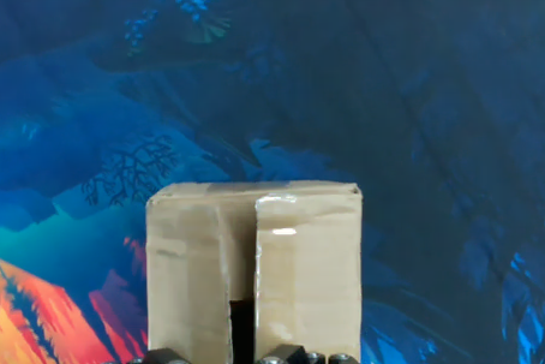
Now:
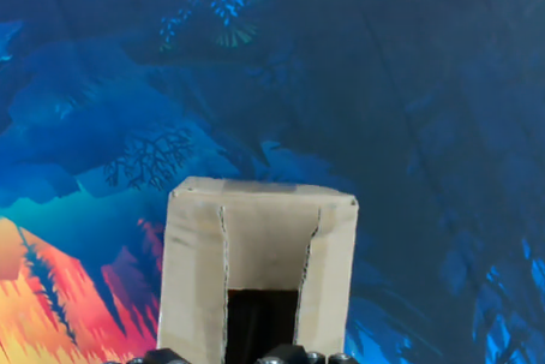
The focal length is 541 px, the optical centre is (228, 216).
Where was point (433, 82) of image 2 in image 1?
[428, 58]
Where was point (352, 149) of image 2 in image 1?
[347, 140]
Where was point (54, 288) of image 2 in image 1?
[39, 321]
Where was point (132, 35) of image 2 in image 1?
[98, 41]
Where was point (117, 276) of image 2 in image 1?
[106, 302]
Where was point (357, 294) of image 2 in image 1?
[369, 298]
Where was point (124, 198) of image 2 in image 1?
[105, 217]
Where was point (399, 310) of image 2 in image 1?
[418, 311]
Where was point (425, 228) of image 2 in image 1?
[437, 219]
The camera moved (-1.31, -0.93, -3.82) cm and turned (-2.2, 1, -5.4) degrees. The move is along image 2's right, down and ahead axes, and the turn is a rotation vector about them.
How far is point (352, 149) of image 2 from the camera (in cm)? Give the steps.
Same point in image 1: (347, 140)
Lens distortion: small
Corrected for the turn = (347, 140) rotated by (2.2, -1, 5.4) degrees = (345, 130)
Disparity in y = 130 - 149 = -19 px
Pixels from centre = 130 - 216 = -86 px
Depth = (focal length * move down - pixels from centre * move ahead) / disparity = (541 * (-0.93) - (-86) * (-3.82)) / (-19) = (-503.13 - 328.52) / (-19) = -831.65 / (-19) = 43.8 cm
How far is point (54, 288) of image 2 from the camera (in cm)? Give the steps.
Same point in image 1: (39, 321)
Lens distortion: small
Corrected for the turn = (39, 321) rotated by (2.2, -1, 5.4) degrees = (21, 282)
Disparity in x = 21 - 54 = -33 px
Pixels from centre = 21 - 228 = -207 px
Depth = (focal length * move right - pixels from centre * move ahead) / disparity = (541 * (-1.31) - (-207) * (-3.82)) / (-33) = (-708.71 - 790.74) / (-33) = -1499.45 / (-33) = 45.4 cm
